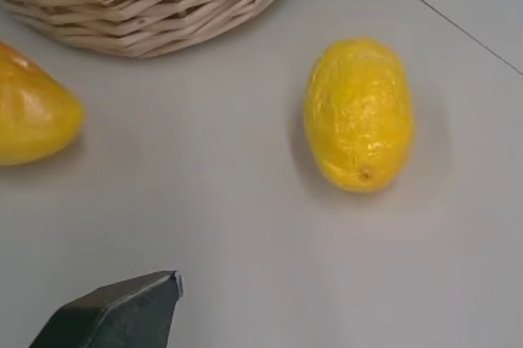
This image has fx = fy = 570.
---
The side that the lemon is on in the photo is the right.
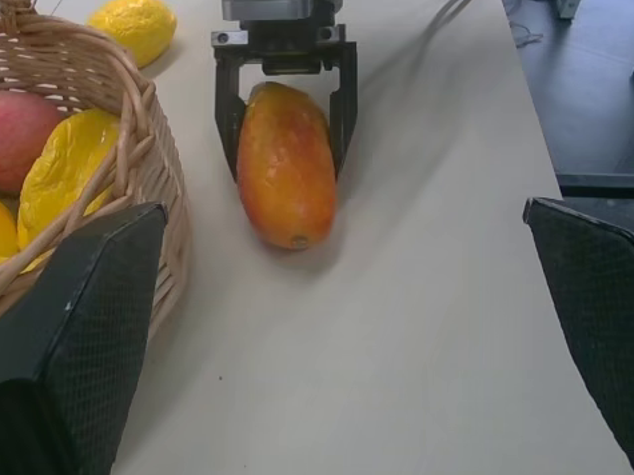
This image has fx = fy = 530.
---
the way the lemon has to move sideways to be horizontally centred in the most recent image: right.
